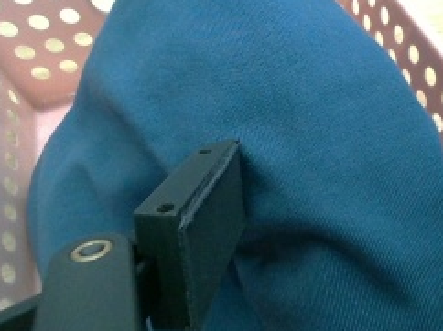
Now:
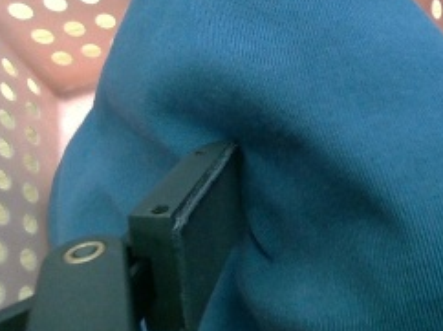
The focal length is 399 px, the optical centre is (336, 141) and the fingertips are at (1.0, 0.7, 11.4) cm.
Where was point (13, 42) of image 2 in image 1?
out of view
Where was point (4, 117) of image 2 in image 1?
out of view
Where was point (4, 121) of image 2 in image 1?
out of view
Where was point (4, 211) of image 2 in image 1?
out of view
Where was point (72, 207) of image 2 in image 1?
[51, 194]
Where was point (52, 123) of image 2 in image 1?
[29, 131]
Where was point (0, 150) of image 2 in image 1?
out of view
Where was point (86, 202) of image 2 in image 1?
[66, 187]
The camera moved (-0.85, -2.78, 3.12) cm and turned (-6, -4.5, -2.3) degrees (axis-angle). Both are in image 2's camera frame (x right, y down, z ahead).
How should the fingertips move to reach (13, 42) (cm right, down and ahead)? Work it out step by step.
Match in image 1: out of view, so can't triangulate
Depth by eye ≈ 19.1 cm
Right of the camera ≈ -15.7 cm
Down from the camera ≈ -4.8 cm
Offset = (right, down, depth) − fingertips = (-15.7, -4.8, 19.1) − (1.0, 0.7, 11.4) = (-16.7, -5.5, 7.7) cm
Between the fingers? no
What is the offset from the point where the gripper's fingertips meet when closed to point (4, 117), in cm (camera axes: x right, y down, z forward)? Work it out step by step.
Match in image 1: out of view, so can't triangulate
Depth by eye ≈ 17.3 cm
Right of the camera ≈ -14.6 cm
Down from the camera ≈ -1.0 cm
Offset = (right, down, depth) − fingertips = (-14.6, -1.0, 17.3) − (1.0, 0.7, 11.4) = (-15.6, -1.7, 5.9) cm
Between the fingers? no
